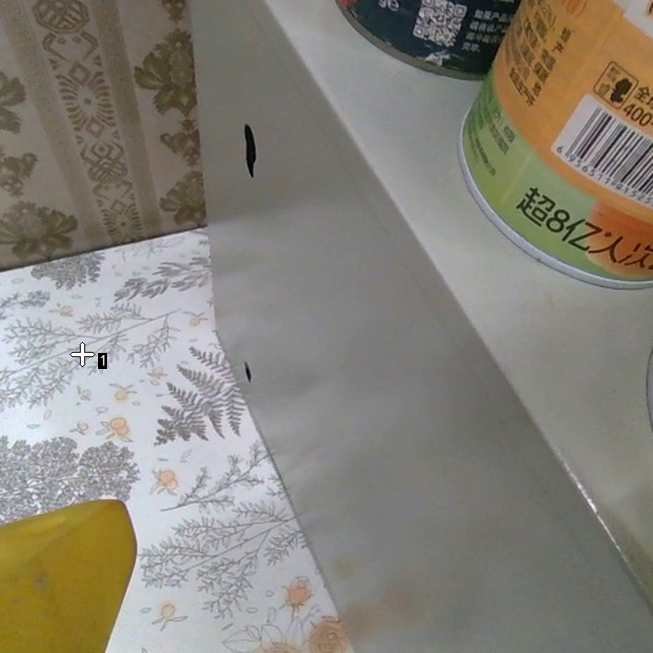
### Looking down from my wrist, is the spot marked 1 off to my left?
Yep.

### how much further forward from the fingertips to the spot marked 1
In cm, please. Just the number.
31.8

